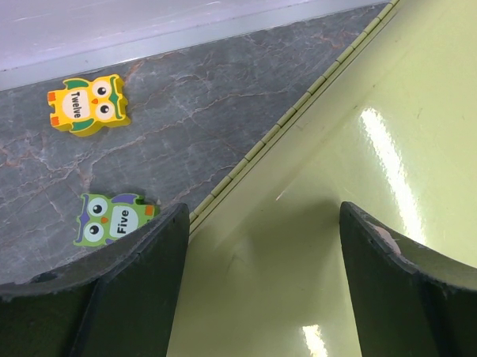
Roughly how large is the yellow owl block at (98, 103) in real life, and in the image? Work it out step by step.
Real span ≈ 6.7 cm
Endpoints: (54, 111), (126, 99)
Apparent span = √((126 - 54)² + (111 - 99)²) = 73 px
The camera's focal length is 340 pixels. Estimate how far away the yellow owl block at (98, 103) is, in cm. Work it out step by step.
Depth = focal length × real span / apparent span = 340 × 6.7 / 73 = 31.2 cm
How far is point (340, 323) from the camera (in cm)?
15.0
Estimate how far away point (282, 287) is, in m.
0.146
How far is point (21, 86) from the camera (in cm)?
35.2
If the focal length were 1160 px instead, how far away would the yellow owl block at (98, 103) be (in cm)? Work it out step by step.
Depth = focal length × real span / apparent span = 1160 × 6.7 / 73 = 106.5 cm
